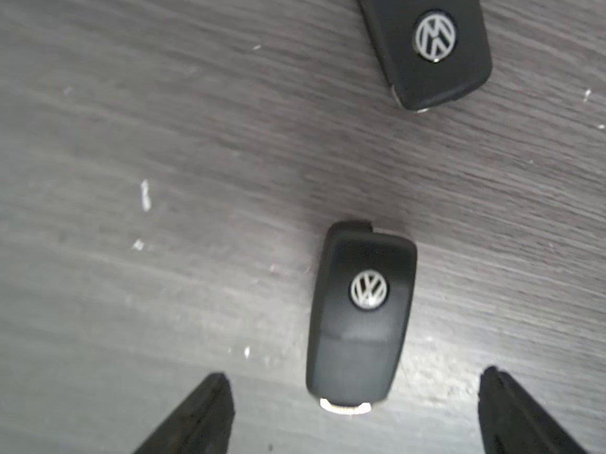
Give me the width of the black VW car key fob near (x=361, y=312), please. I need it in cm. 3.4 centimetres.
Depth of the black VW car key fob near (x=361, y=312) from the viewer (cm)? 11.8 centimetres.
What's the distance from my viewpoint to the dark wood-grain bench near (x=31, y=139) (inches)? 4.6 inches.
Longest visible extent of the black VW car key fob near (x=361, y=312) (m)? 0.062 metres.
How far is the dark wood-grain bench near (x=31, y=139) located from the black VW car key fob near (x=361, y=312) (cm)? 12.4 centimetres.
